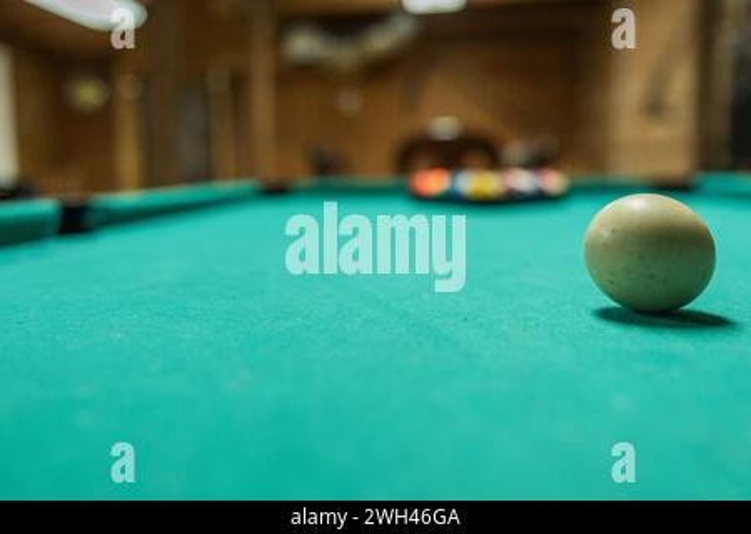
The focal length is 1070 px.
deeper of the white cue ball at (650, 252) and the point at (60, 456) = The white cue ball at (650, 252).
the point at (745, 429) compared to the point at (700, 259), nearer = The point at (745, 429).
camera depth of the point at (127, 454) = 32 centimeters.
